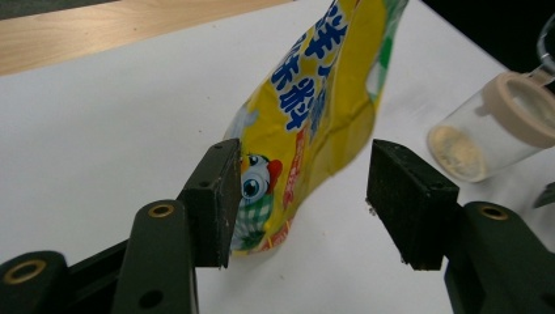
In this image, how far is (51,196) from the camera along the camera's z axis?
18.6 cm

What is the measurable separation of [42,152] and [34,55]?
111 mm

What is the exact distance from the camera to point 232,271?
195 mm

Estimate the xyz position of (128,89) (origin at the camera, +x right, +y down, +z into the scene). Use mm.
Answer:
(-130, -59, 247)

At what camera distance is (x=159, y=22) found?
0.32 meters

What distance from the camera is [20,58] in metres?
0.24

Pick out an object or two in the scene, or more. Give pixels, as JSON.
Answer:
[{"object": "yellow pouch", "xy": [314, 111]}]

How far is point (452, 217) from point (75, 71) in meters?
0.29

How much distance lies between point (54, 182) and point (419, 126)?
359mm

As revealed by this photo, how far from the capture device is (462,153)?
29.4 cm

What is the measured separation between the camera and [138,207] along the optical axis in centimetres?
19.9

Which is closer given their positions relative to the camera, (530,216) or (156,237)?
(156,237)

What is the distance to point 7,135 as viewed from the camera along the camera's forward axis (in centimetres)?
19.8

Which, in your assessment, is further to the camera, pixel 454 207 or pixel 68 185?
pixel 68 185

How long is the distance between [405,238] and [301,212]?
15.7cm

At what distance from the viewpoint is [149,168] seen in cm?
21.6

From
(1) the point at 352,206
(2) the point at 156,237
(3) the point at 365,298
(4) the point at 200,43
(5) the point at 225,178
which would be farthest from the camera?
(4) the point at 200,43

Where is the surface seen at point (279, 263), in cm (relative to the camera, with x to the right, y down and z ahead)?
(0.1, 7.8, 20.8)
